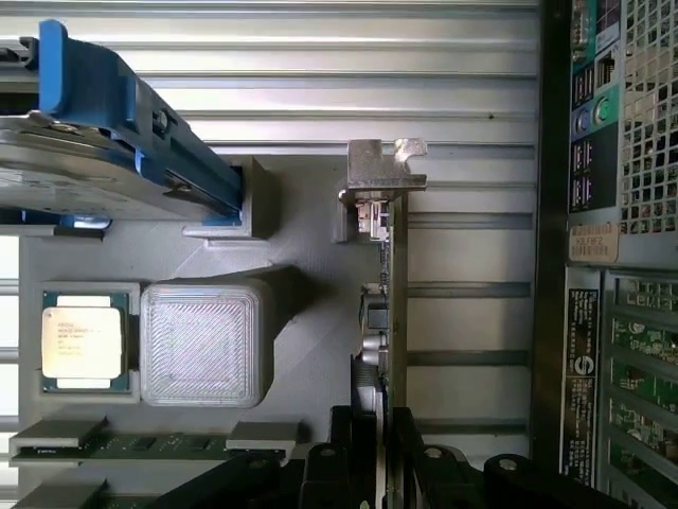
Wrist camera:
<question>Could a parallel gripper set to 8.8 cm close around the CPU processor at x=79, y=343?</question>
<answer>yes</answer>
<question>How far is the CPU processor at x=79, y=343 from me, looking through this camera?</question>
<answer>around 21.2 cm</answer>
